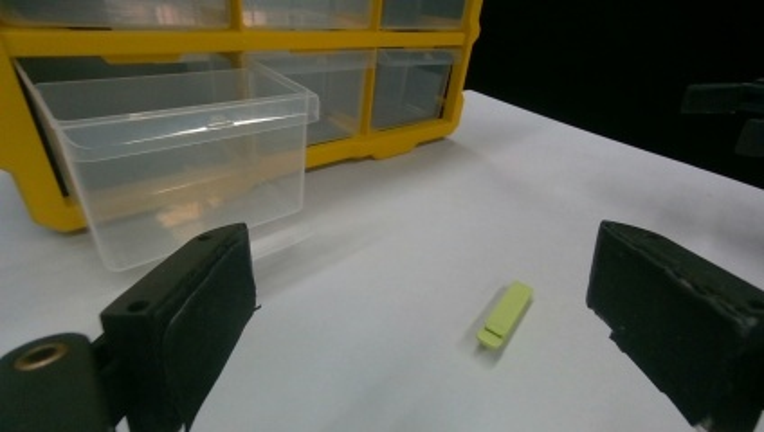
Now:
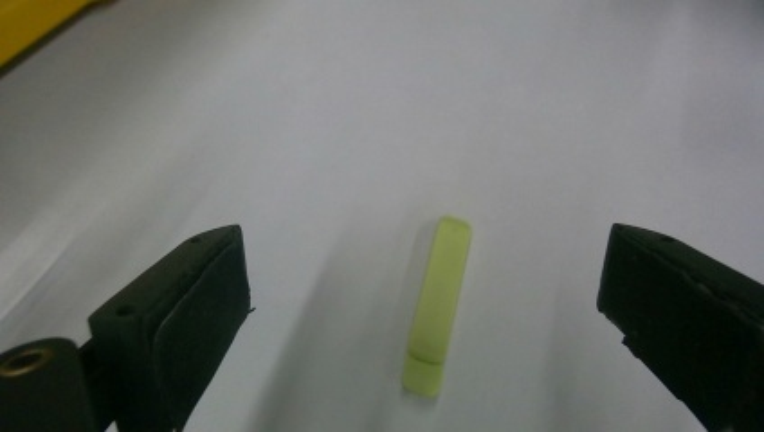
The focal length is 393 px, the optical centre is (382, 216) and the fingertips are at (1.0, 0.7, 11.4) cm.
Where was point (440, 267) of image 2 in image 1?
[510, 296]
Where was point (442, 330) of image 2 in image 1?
[508, 321]
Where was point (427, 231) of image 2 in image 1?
[502, 290]
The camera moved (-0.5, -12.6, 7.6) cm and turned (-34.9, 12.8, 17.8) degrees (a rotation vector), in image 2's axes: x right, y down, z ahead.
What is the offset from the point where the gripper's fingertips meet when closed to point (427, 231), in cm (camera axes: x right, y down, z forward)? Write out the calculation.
Match in image 1: (502, 290)
Lens distortion: small
With the camera's turn undone = (502, 290) rotated by (34.9, -12.8, -17.8) degrees = (394, 14)
Parallax in y = 14 - 231 = -217 px
Pixels from centre = 14 - 216 = -202 px
Depth = (focal length * move down - pixels from centre * move ahead) / parallax = (393 * (-12.6) - (-202) * 7.6) / (-217) = (-4951.8 - (-1535.2)) / (-217) = -3416.6 / (-217) = 15.7 cm
Right of the camera = (x - centre x) * depth / focal length = (427 - 382) * 15.7 / 393 = 1.8 cm
Down from the camera = (y - centre y) * depth / focal length = (231 - 216) * 15.7 / 393 = 0.6 cm
From the fingertips = (right, down, depth) - fingertips = (1.8, 0.6, 15.7) - (1.0, 0.7, 11.4) = (0.8, -0.1, 4.3) cm
Between the fingers? no
